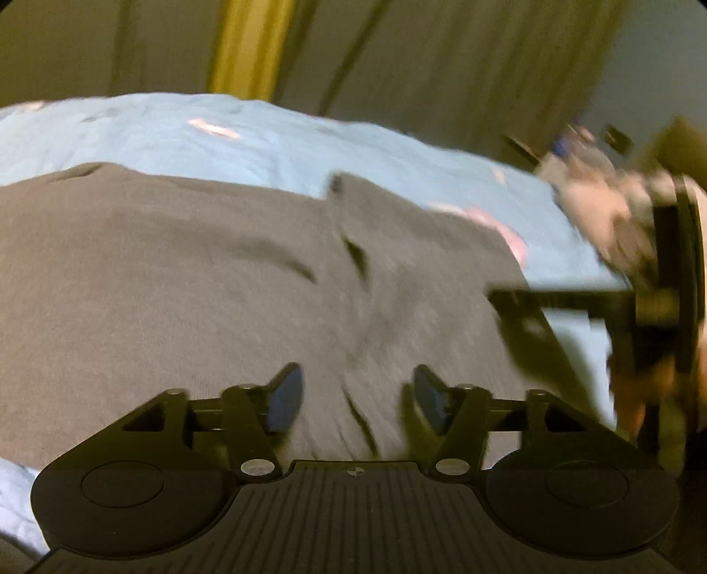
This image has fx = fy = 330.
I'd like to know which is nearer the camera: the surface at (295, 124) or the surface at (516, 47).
The surface at (295, 124)

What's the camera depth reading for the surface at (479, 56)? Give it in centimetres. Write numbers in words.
One hundred centimetres

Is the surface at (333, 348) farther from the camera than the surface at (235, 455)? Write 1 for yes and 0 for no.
1

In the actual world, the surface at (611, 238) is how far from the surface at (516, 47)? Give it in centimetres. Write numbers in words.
One hundred five centimetres

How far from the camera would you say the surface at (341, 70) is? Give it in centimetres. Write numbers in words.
One hundred one centimetres

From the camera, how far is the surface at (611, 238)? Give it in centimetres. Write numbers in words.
Forty-eight centimetres

